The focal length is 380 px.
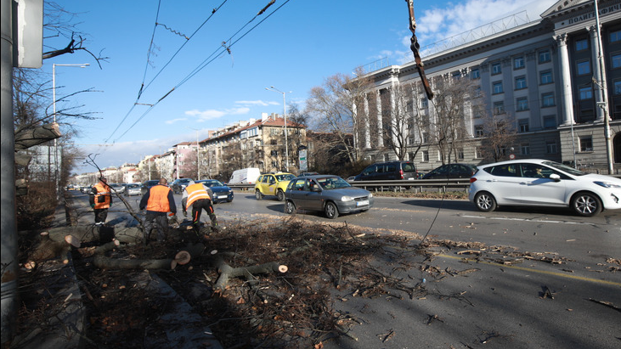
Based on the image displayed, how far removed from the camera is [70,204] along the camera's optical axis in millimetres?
24428

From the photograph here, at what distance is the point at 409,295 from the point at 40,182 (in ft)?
69.6

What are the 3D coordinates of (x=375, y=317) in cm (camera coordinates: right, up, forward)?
(75, -160, 426)

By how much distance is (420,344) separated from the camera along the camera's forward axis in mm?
3548

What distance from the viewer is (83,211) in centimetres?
2244

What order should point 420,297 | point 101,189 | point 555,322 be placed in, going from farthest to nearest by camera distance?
point 101,189, point 420,297, point 555,322

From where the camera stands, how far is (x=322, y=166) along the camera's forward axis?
2027 inches

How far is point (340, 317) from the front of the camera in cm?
426

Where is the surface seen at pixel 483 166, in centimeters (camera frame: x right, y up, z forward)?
(564, 25, 1166)

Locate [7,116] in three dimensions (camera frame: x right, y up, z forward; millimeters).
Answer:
(-2679, 526, 3661)

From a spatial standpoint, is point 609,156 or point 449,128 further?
point 449,128

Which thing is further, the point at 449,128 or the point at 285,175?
the point at 449,128

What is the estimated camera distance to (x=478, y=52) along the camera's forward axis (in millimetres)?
46823

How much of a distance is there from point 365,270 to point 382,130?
1508 inches

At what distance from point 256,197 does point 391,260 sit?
1895 centimetres

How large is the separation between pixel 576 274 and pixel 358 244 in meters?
3.59

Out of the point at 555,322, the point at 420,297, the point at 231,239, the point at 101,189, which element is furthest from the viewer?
the point at 101,189

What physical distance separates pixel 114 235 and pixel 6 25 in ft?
18.8

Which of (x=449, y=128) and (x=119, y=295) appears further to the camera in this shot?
(x=449, y=128)

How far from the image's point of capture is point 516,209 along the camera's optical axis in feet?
36.9

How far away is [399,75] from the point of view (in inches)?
2105

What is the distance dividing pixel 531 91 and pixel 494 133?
8.95 meters

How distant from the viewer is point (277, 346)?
3709 mm
